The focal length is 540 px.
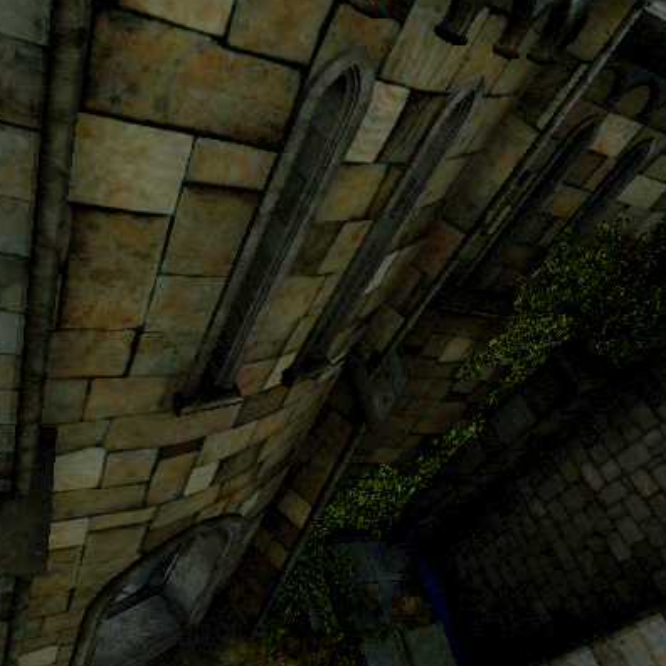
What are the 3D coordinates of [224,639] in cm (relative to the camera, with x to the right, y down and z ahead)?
(-179, 497, 879)

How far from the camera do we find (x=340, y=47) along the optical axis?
7.86 ft

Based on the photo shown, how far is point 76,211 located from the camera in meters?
2.43

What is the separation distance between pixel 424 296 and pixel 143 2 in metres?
3.66

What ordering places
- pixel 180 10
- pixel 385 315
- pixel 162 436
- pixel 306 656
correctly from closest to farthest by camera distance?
pixel 180 10 < pixel 162 436 < pixel 385 315 < pixel 306 656

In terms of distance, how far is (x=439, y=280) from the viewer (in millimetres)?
4987

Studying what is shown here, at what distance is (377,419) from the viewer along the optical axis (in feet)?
19.2

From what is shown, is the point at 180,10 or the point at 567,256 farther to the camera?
the point at 567,256

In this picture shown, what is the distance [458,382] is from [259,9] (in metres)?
7.65

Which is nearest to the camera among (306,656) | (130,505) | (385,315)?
(130,505)

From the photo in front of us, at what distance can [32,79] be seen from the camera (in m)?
1.71

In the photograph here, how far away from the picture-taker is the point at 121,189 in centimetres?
245

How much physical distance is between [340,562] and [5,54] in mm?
10348

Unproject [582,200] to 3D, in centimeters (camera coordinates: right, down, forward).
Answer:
(313, -169, 708)

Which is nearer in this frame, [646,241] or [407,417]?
[646,241]

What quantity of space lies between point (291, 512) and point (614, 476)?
4.94m

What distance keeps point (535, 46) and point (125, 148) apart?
2654mm

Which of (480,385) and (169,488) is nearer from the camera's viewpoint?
(169,488)

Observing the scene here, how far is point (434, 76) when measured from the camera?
9.48 ft

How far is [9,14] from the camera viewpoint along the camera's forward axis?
61.5 inches

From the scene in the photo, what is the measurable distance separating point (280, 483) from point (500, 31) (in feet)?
18.9

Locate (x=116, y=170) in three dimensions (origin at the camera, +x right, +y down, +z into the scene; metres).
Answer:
(-1.00, -0.75, 2.37)

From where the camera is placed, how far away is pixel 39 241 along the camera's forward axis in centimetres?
212
